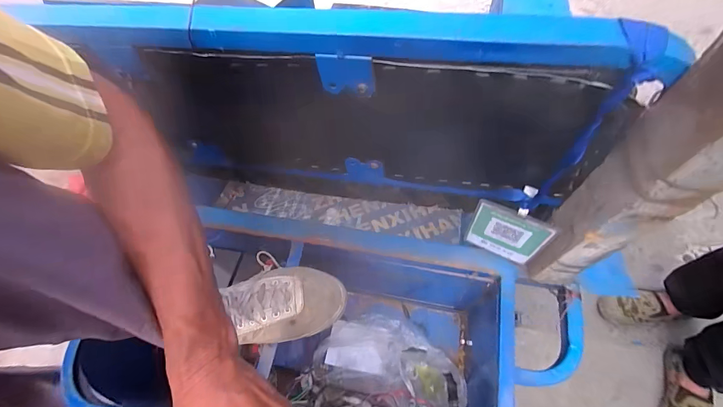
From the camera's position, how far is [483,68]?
260 millimetres

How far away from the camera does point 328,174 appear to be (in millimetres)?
455

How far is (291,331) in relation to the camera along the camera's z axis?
0.471m

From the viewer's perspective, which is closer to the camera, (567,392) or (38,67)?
(38,67)

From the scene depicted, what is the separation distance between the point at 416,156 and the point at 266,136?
0.609ft

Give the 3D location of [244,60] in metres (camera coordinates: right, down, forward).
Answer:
(-0.104, -0.128, 0.297)

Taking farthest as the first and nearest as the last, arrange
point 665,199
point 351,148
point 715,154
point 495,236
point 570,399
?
1. point 570,399
2. point 495,236
3. point 351,148
4. point 665,199
5. point 715,154

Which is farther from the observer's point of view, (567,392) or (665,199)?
(567,392)

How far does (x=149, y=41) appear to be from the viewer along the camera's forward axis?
301 mm

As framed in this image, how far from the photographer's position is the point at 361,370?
690 mm

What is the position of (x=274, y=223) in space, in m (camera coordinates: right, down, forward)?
(-0.152, 0.035, 0.584)

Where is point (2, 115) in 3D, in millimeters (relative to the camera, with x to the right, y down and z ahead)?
(-202, -49, 188)

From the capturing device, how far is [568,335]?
1.510 ft

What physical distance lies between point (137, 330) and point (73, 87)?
0.629 feet

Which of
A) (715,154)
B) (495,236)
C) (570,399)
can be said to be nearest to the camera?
(715,154)

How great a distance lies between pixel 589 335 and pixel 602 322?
4.9 centimetres

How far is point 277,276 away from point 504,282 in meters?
0.342

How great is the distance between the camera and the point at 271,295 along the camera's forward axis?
488 millimetres

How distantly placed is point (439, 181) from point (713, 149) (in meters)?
0.248

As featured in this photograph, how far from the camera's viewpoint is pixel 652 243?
3.339 ft

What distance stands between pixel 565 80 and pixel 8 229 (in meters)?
0.379

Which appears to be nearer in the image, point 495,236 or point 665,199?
point 665,199

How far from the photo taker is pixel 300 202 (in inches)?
29.42
